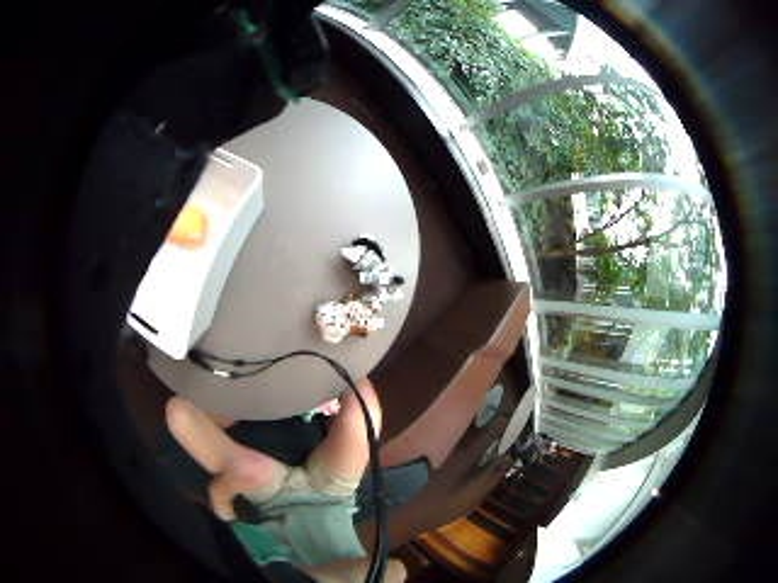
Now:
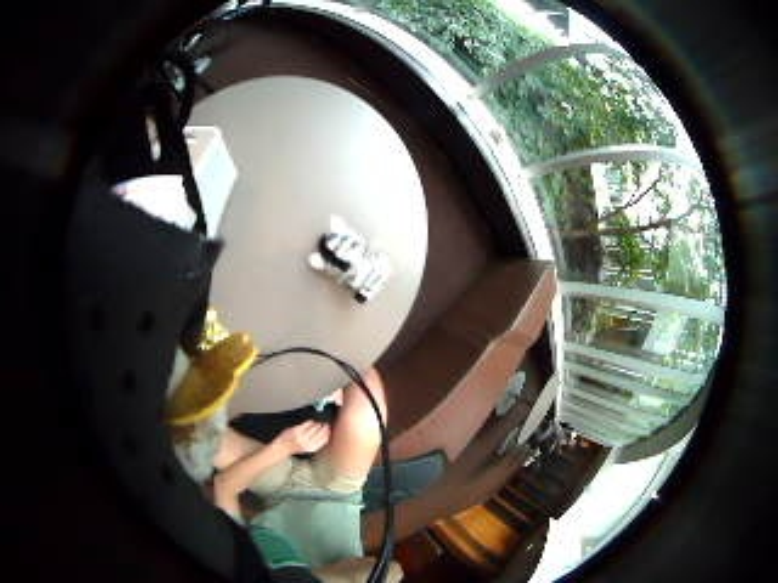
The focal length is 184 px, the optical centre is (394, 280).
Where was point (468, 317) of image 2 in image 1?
[448, 332]
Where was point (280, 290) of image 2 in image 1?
[288, 304]
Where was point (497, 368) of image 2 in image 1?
[476, 381]
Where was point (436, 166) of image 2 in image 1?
[424, 191]
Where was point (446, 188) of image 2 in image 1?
[432, 212]
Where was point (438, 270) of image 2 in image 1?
[422, 289]
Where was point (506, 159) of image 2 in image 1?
[489, 185]
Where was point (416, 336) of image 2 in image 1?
[400, 350]
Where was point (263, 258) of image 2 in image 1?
[274, 273]
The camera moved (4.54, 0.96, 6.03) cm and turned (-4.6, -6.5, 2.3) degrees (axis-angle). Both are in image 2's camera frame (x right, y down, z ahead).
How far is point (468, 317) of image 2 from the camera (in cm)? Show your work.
Match in image 1: (448, 332)
Lens distortion: small
Without the rotation = (448, 332) rotated by (4.6, 6.5, -2.3) degrees = (472, 315)
Parallax in x = 472 - 468 = 4 px, too small to triangulate
Estimated depth ≈ 95.4 cm
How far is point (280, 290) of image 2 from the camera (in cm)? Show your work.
Match in image 1: (288, 304)
Lens distortion: too large to triangulate
Estimated depth ≈ 34.7 cm
